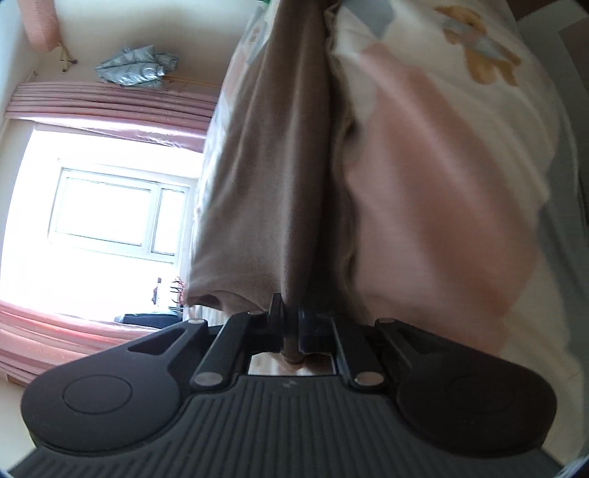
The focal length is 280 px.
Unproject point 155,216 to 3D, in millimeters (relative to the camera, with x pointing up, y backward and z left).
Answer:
(246, -2523, 1348)

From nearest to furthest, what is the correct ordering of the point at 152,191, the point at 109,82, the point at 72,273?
1. the point at 109,82
2. the point at 72,273
3. the point at 152,191

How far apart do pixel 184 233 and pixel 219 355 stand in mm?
2739

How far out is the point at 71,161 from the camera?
6.742 ft

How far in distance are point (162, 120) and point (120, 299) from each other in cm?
163.4

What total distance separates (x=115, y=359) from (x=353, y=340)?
0.072 m

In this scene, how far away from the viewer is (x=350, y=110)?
0.136 meters

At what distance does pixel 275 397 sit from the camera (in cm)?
5.6

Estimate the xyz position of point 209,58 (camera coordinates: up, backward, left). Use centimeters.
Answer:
(148.2, -182.8, 66.0)

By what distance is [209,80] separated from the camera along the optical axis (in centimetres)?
196.9

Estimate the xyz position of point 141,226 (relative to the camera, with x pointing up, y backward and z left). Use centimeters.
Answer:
(14.3, -247.1, 148.4)

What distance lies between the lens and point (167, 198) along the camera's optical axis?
262.9cm

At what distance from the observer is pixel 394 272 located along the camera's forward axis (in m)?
0.110

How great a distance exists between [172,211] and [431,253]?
285.9cm

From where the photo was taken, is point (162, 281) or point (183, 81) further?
point (162, 281)

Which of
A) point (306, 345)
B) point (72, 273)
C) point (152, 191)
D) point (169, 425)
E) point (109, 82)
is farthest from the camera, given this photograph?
point (152, 191)

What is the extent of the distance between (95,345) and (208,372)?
6.608 ft

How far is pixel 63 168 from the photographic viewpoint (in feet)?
6.754

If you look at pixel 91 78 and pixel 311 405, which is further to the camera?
pixel 91 78

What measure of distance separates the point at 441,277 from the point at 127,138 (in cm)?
231.7

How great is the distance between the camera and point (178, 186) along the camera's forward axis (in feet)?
8.621

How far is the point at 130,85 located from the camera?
1585mm
